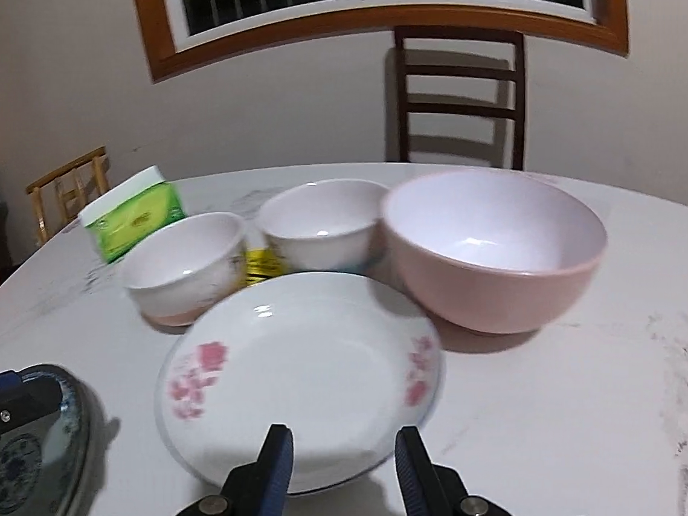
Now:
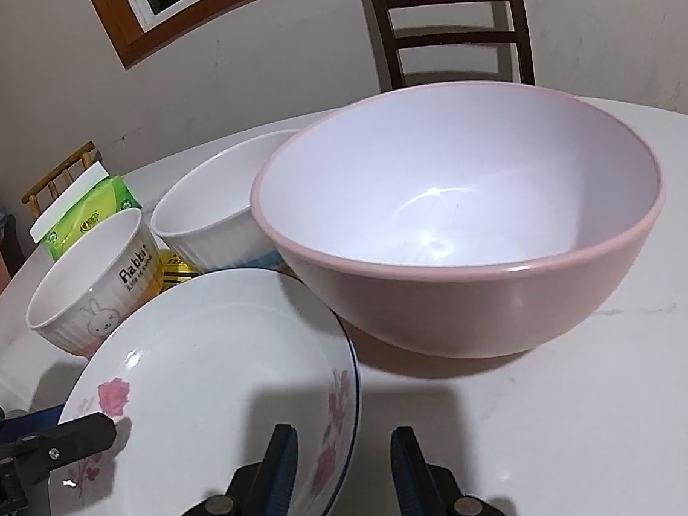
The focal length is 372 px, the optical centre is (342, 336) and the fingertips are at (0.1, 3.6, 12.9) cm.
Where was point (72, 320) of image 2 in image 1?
[184, 288]
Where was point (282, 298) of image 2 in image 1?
[371, 297]
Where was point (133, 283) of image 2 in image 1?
[236, 270]
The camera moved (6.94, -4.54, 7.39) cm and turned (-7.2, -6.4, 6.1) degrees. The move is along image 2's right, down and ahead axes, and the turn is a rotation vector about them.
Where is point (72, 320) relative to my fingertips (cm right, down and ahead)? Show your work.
Same point in image 1: (184, 288)
Lens distortion: too large to triangulate
Depth ≈ 17.4 cm
Right of the camera ≈ -15.7 cm
Down from the camera ≈ -0.9 cm
Offset = (right, down, depth) - fingertips = (-15.7, -0.9, 17.4) - (0.1, 3.6, 12.9) = (-15.8, -4.5, 4.5) cm
Would closing now pinch that exact spot? no
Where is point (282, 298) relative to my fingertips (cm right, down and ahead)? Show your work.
Same point in image 1: (371, 297)
Lens distortion: small
Without the rotation = (371, 297) rotated by (7.2, 6.4, -6.1) degrees = (407, 243)
Shift in x = 407 - 282 = 125 px
Pixels from centre = 407 - 342 = 65 px
Depth = (focal length × move right - pixels from centre × move ahead) / shift = (372 × 6.94 - 65 × 7.39) / 125 = (2581.68 - 480.35) / 125 = 2101.33 / 125 = 16.8 cm
Right of the camera = (x - centre x) × depth / focal length = (282 - 342) × 16.8 / 372 = -2.7 cm
Down from the camera = (y - centre y) × depth / focal length = (298 - 336) × 16.8 / 372 = -1.7 cm
Offset = (right, down, depth) - fingertips = (-2.7, -1.7, 16.8) - (0.1, 3.6, 12.9) = (-2.8, -5.3, 3.9) cm
Would closing now pinch that exact spot? no
